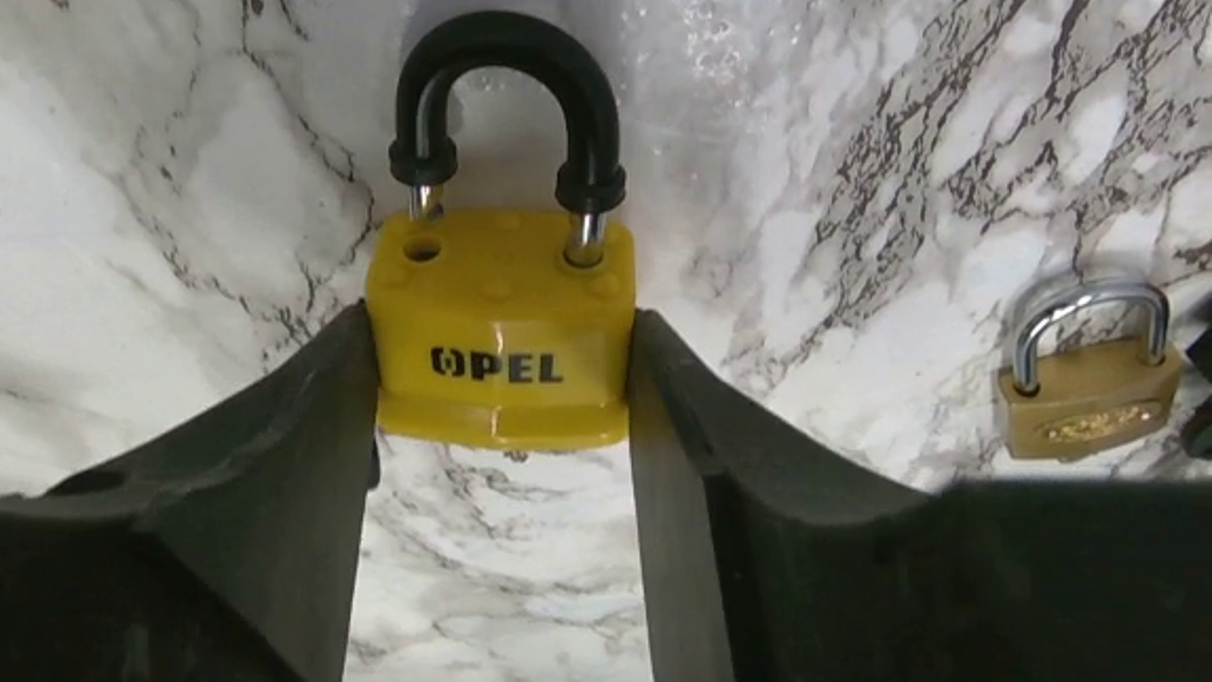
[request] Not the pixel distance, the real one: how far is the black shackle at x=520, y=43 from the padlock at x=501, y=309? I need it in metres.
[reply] 0.043 metres
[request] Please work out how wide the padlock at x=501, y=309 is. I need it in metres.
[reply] 0.042 metres
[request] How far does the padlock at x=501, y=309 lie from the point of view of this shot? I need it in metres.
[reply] 0.133 metres
